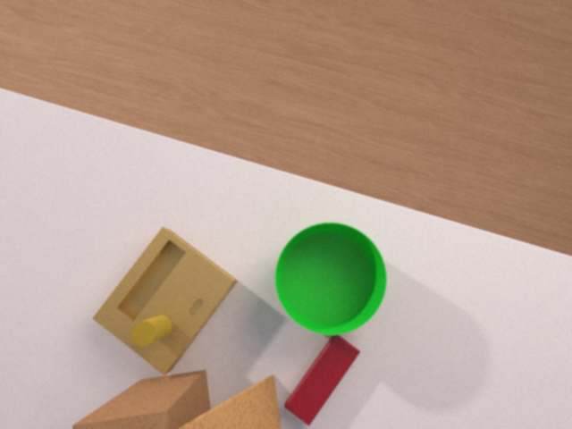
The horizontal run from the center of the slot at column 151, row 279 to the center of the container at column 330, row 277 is 18cm.
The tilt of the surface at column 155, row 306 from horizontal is 0 degrees.
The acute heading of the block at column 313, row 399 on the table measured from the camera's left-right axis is 54 degrees.
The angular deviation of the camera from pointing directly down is 7 degrees.
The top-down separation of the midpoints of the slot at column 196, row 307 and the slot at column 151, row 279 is 5cm.
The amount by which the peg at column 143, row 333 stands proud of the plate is 6cm.
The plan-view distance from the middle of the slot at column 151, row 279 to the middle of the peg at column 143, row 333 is 5cm.
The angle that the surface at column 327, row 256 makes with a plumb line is 90 degrees.
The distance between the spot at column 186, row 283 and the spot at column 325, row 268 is 15cm.
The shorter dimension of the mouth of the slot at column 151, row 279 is 2cm.
